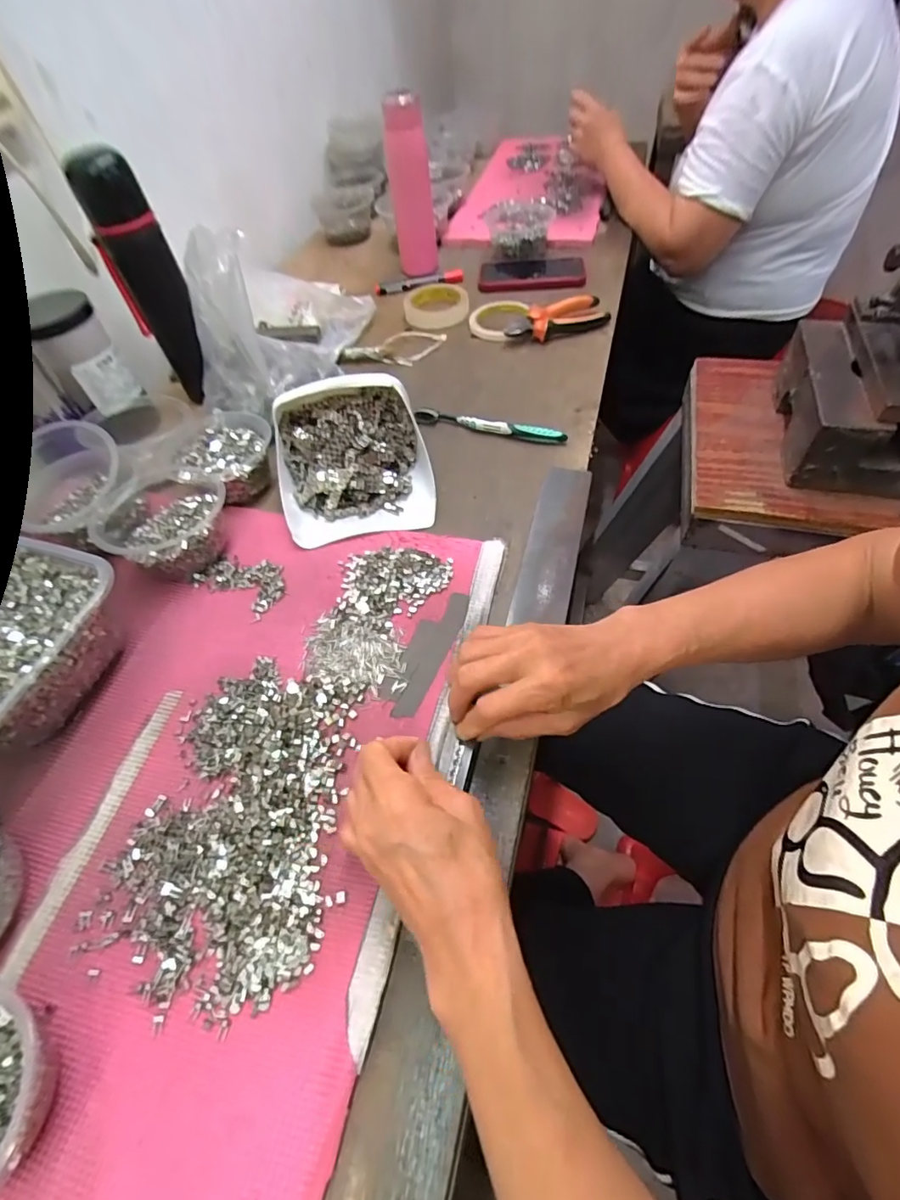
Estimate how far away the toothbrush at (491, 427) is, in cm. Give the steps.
Edges: (414, 417), (567, 439)
Physical size across the line of sight ≈ 18.2 cm
Size in the image = √((567 - 414)² + (439 - 417)²) = 155 px
Focal length ≈ 510 px
Distance from the camera = focal length · physical size / size in the image = 510 · 18.2 / 155 = 59.9 cm
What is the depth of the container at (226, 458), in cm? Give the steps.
Edges: (169, 458), (269, 458)
Physical size across the line of sight ≈ 11.1 cm
Size in the image = 269 - 169 = 100 px
Distance from the camera = focal length · physical size / size in the image = 510 · 11.1 / 100 = 56.6 cm
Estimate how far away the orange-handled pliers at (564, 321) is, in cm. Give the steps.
Edges: (505, 337), (609, 312)
Physical size across the line of sight ≈ 14.9 cm
Size in the image = √((609 - 505)² + (337 - 312)²) = 107 px
Distance from the camera = focal length · physical size / size in the image = 510 · 14.9 / 107 = 71.0 cm
